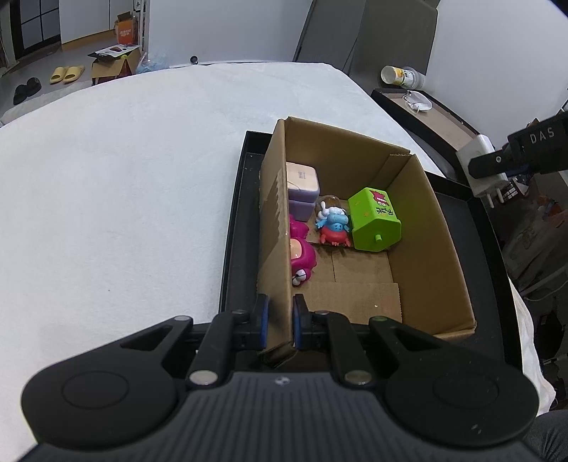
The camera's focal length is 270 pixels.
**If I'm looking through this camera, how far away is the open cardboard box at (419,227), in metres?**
0.240 metres.

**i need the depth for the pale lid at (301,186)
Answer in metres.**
0.248 metres.

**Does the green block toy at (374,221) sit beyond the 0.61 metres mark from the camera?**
No.

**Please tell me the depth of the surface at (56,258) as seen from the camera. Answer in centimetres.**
20.1 centimetres.

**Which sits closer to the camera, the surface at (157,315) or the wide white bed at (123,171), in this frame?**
The surface at (157,315).

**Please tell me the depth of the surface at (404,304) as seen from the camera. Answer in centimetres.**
24.7 centimetres.

